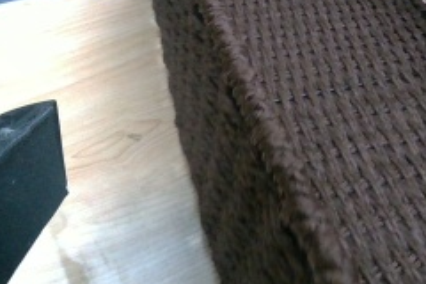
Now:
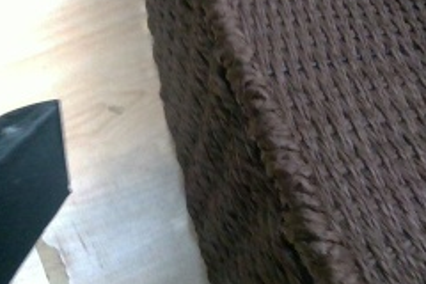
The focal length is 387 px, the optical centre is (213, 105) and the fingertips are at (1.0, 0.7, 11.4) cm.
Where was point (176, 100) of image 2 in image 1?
[190, 124]
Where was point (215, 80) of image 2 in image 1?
[223, 99]
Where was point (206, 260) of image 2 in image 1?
[220, 271]
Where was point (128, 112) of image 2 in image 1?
[146, 139]
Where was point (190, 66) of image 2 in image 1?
[202, 91]
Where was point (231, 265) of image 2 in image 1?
[242, 269]
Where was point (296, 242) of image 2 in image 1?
[291, 223]
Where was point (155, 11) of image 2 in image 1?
[170, 46]
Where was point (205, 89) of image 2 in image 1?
[215, 110]
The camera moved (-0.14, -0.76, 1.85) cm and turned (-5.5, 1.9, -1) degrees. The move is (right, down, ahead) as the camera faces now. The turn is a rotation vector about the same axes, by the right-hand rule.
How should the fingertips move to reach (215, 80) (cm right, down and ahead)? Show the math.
Match in image 1: (223, 99)
Lens distortion: small
Corrected for the turn = (223, 99) rotated by (5.5, -1.9, 1) degrees = (211, 62)
Disparity in y = 62 - 80 = -18 px
Pixels from centre = 62 - 105 = -43 px
Depth = (focal length · move down - pixels from centre · move ahead) / disparity = (387 · (-0.76) - (-43) · 1.85) / (-18) = (-294.12 - (-79.55)) / (-18) = -214.57 / (-18) = 11.9 cm
Right of the camera = (x - centre x) · depth / focal length = (215 - 213) · 11.9 / 387 = 0.1 cm
Down from the camera = (y - centre y) · depth / focal length = (80 - 105) · 11.9 / 387 = -0.8 cm
From the fingertips = (right, down, depth) - fingertips = (0.1, -0.8, 11.9) - (1.0, 0.7, 11.4) = (-0.9, -1.5, 0.5) cm
Between the fingers? maybe
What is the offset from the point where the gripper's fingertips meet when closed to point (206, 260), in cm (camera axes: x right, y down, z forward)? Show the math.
Match in image 1: (220, 271)
Lens distortion: small
Corrected for the turn = (220, 271) rotated by (5.5, -1.9, 1) degrees = (205, 229)
Disparity in y = 229 - 260 = -31 px
Pixels from centre = 229 - 105 = 124 px
Depth = (focal length · move down - pixels from centre · move ahead) / disparity = (387 · (-0.76) - 124 · 1.85) / (-31) = (-294.12 - 229.4) / (-31) = -523.52 / (-31) = 16.9 cm
Right of the camera = (x - centre x) · depth / focal length = (206 - 213) · 16.9 / 387 = -0.3 cm
Down from the camera = (y - centre y) · depth / focal length = (260 - 105) · 16.9 / 387 = 6.8 cm
From the fingertips = (right, down, depth) - fingertips = (-0.3, 6.8, 16.9) - (1.0, 0.7, 11.4) = (-1.3, 6.1, 5.5) cm
Between the fingers? no
